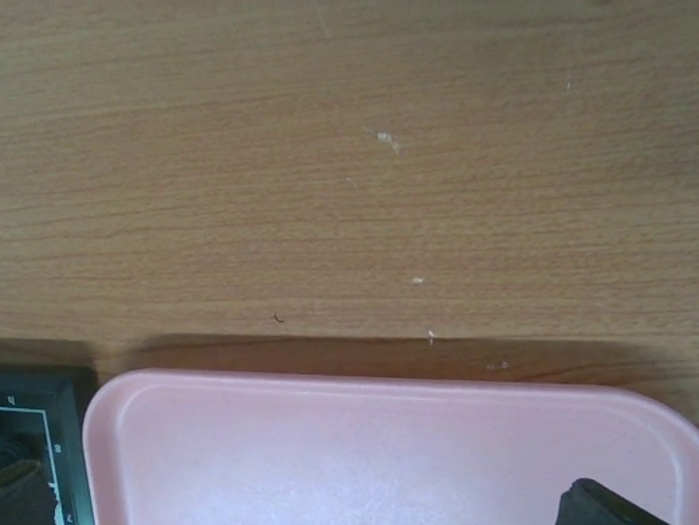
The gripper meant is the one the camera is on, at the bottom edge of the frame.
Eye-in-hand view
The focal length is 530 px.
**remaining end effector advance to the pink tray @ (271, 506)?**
8.2 cm along the approach axis.

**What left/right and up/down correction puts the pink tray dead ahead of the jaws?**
Needs 1.5 cm left and 8.6 cm down to point at the pink tray.

